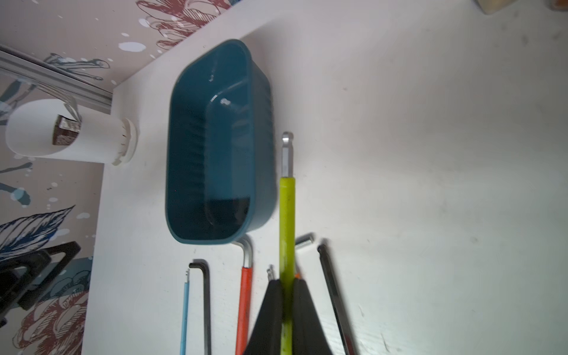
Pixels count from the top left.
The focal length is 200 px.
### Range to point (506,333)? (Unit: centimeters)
15.5 cm

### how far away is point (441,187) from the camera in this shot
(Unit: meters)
0.186 m

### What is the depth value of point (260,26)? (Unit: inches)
13.0 in

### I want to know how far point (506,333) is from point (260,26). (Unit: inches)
17.5 in

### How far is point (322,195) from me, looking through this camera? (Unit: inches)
9.5 in

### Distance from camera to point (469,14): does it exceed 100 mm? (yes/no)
yes

